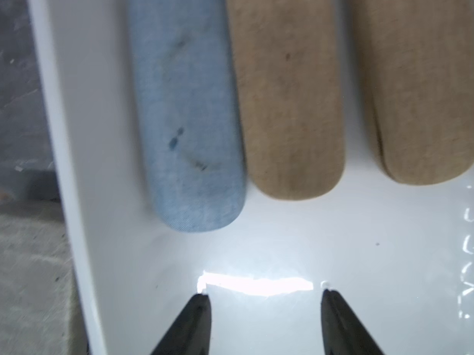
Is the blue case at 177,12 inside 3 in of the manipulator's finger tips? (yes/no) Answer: No
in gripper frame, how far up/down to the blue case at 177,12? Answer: Up: 3.6 in
